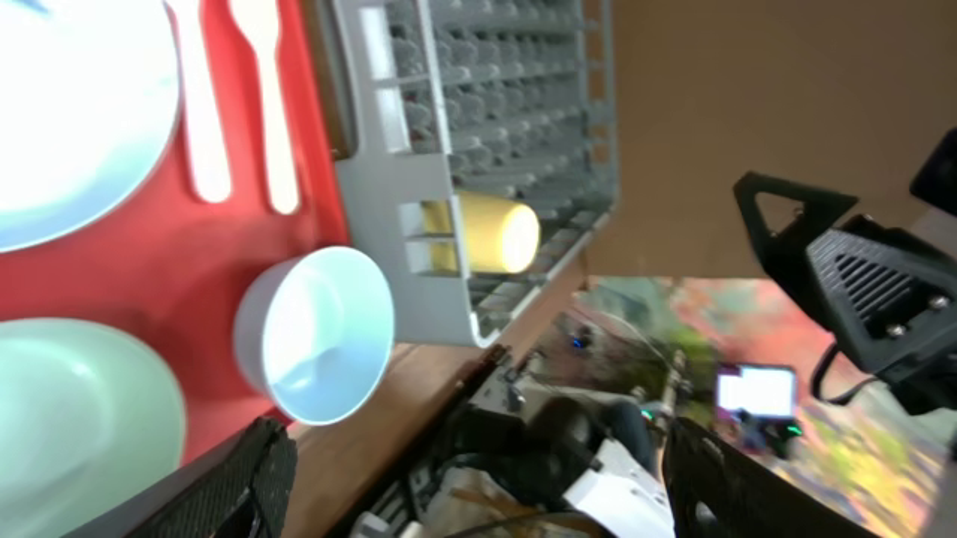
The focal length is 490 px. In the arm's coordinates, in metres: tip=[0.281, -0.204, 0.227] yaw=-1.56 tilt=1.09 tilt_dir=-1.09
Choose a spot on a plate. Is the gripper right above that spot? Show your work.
Plate: pixel (91, 398)
Where the gripper would land: (55, 338)
Gap right in the picture ≈ 0.024 m
Gap up in the picture ≈ -0.036 m
Picture right, in the arm's axes = (cos(yaw), sin(yaw)) = (cos(-1.56), sin(-1.56)) = (0.011, -1.000)
Picture up, in the arm's axes = (-sin(yaw), cos(yaw)) = (1.000, 0.011)
Move = gap right × picture right + gap up × picture up = 0.024 × (0.011, -1.000) + (-0.036) × (1.000, 0.011) = (-0.036, -0.024) m
New position = tip + move = (0.281, -0.204) + (-0.036, -0.024) = (0.245, -0.228) m
Distance to move = √((-0.036)² + (-0.024)²) = 0.043 m
Lined up (within 0.02 m)? 0.043 ≥ 0.02, so no
